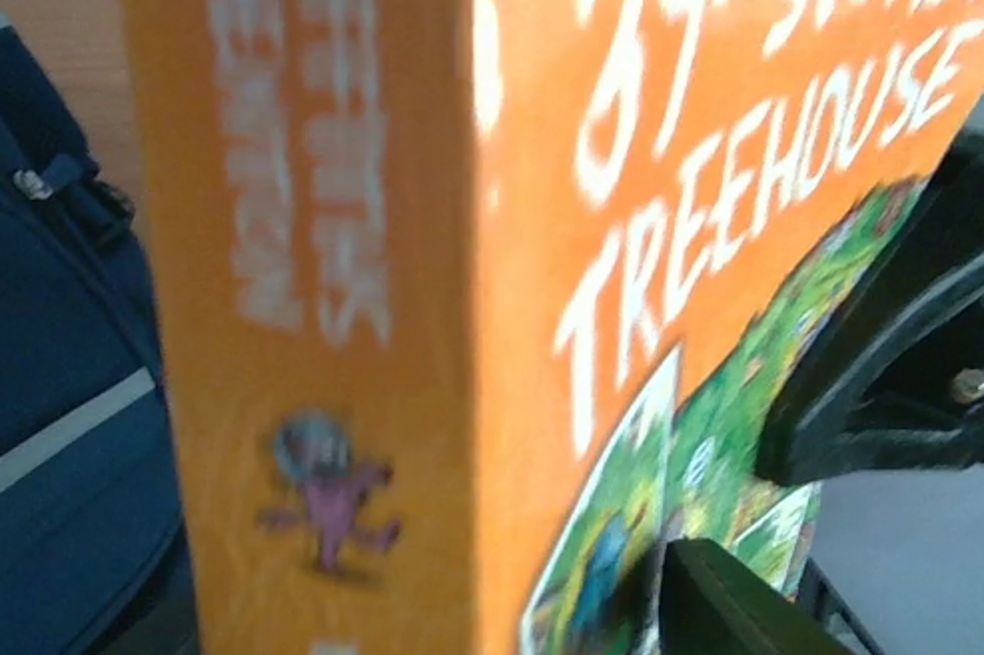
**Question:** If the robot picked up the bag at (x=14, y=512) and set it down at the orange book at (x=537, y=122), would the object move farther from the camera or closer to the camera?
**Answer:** Closer

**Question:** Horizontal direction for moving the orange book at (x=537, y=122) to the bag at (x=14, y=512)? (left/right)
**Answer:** Left

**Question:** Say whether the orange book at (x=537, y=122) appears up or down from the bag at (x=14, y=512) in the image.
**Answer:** Up

